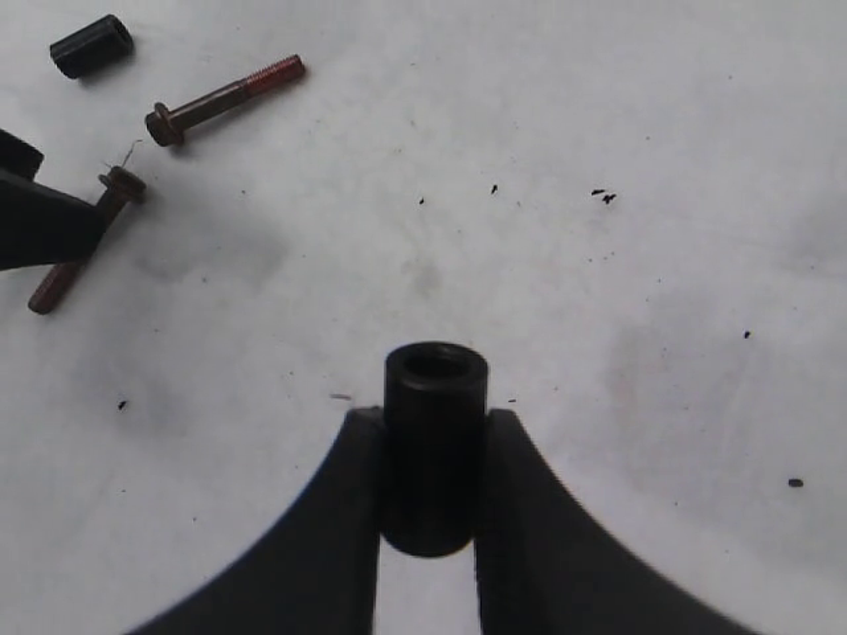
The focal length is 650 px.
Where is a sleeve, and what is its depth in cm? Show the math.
Location: (436, 398)
Edges: (427, 556), (438, 341)
Size in the image = sqrt((438 - 427)^2 + (556 - 341)^2) = 215 px
True size: about 3.7 cm
Distance = focal length * true size / size in the image = 650 * 3.7 / 215 = 11.2 cm
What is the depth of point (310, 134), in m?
0.277
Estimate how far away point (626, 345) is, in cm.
23.2
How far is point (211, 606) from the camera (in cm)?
6.3
